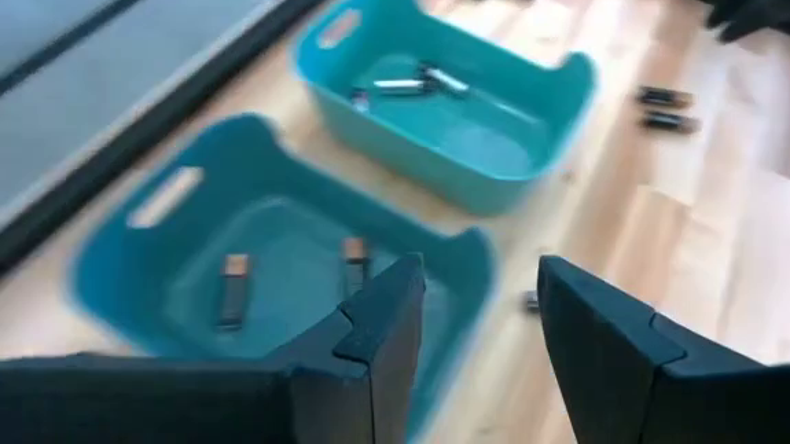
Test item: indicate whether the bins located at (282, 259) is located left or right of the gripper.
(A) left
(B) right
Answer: A
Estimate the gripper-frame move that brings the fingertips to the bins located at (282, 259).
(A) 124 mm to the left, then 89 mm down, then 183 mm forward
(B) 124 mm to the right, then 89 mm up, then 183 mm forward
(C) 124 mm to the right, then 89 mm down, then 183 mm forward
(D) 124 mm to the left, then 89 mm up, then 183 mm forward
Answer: A
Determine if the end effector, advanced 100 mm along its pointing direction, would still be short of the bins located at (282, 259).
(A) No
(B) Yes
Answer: B
